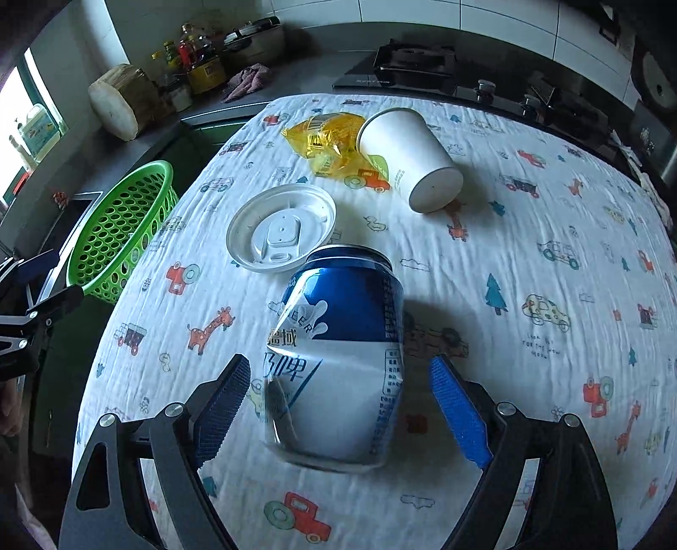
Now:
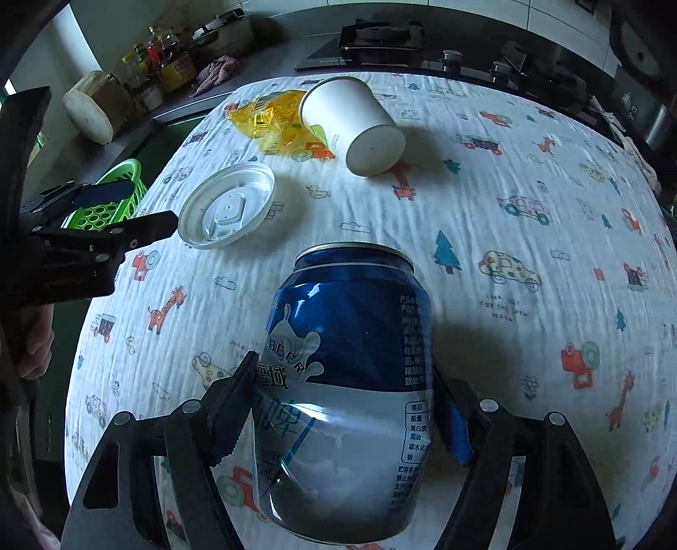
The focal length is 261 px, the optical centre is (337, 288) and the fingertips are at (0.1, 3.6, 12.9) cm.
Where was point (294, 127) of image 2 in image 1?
[348, 152]
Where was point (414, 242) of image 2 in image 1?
[468, 283]
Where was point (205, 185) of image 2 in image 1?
[254, 201]
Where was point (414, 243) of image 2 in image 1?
[468, 285]
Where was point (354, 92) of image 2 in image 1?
[416, 127]
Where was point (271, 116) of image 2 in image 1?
[329, 139]
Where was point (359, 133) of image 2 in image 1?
[426, 173]
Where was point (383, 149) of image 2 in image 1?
[442, 188]
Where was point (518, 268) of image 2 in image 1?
[553, 310]
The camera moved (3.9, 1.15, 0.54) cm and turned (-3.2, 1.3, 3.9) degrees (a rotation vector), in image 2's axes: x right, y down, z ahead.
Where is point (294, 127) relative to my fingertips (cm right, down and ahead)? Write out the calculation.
Match in image 1: (348, 152)
Lens distortion: too large to triangulate
Estimated depth ≈ 21.3 cm
Right of the camera ≈ -4.1 cm
Down from the camera ≈ -15.3 cm
Offset = (right, down, depth) - fingertips = (-4.1, -15.3, 21.3) - (0.1, 3.6, 12.9) = (-4.2, -18.9, 8.4) cm
Between the fingers? no
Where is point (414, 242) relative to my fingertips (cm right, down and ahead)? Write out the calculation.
Match in image 1: (468, 283)
Lens distortion: too large to triangulate
Estimated depth ≈ 17.3 cm
Right of the camera ≈ 5.3 cm
Down from the camera ≈ -3.2 cm
Offset = (right, down, depth) - fingertips = (5.3, -3.2, 17.3) - (0.1, 3.6, 12.9) = (5.2, -6.8, 4.4) cm
Between the fingers? no
